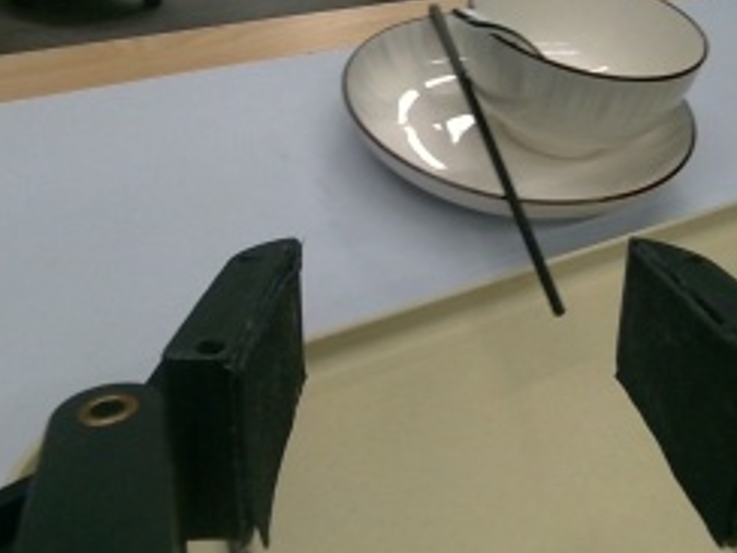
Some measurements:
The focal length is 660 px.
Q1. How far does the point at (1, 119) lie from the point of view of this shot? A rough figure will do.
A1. 35 cm

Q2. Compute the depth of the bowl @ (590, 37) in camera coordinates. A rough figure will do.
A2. 35 cm

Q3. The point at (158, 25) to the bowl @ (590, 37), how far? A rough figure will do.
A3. 154 cm

